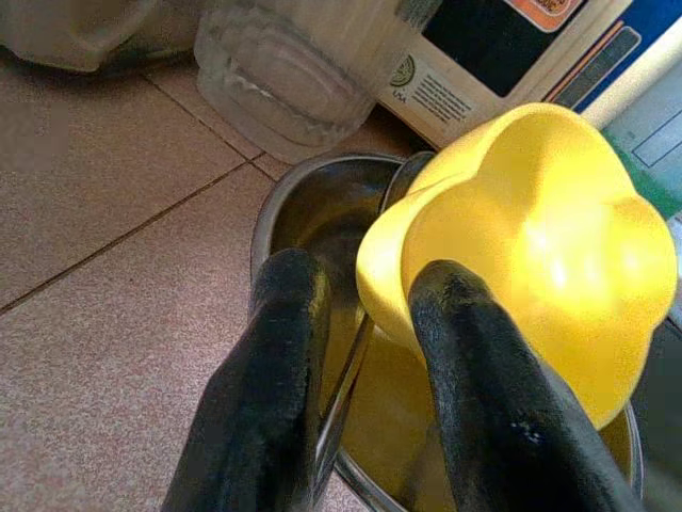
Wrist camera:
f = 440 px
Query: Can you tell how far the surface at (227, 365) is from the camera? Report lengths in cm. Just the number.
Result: 6.6
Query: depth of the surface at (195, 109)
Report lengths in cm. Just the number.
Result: 20.8
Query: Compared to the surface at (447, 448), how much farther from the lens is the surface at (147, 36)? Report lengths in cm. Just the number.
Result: 10.1
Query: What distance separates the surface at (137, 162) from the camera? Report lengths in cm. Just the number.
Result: 17.3
